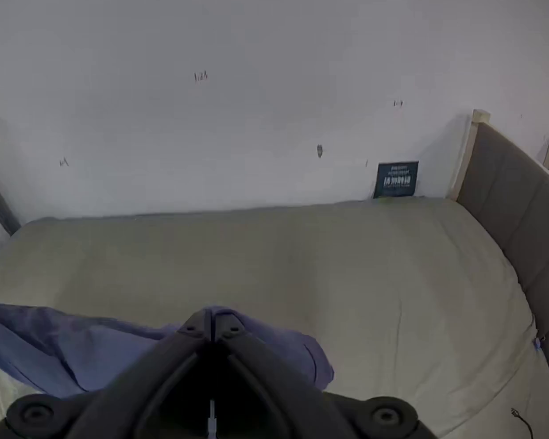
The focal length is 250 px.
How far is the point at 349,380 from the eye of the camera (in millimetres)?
433

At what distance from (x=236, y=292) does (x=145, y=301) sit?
0.244m

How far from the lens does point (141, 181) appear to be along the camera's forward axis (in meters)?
0.827

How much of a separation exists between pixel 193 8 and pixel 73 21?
15.80 inches

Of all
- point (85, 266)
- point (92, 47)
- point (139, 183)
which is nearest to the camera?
point (92, 47)

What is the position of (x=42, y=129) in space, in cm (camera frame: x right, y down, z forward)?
(-87.6, -34.9, 63.2)

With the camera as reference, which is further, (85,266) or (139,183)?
(139,183)

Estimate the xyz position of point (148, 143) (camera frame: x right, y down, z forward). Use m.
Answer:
(-0.413, -0.255, 0.738)

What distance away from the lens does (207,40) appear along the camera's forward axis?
55.9 centimetres

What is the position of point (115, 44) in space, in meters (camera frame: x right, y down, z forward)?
(-0.442, -0.523, 0.514)

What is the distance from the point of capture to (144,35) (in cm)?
51.7

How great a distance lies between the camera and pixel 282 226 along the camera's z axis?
2.667ft

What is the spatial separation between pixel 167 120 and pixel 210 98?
0.524 feet

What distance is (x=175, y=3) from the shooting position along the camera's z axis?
0.474 m

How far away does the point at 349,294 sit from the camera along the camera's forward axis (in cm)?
59.6

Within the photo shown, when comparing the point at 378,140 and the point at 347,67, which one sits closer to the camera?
the point at 347,67

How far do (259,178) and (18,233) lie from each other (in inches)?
47.25

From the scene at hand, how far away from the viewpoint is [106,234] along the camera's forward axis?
796 millimetres

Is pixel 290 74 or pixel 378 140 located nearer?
pixel 290 74

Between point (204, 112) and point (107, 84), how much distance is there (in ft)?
1.106

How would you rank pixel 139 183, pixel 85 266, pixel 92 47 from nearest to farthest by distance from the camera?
1. pixel 92 47
2. pixel 85 266
3. pixel 139 183

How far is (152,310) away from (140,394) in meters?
0.608

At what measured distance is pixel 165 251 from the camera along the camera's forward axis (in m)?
0.733
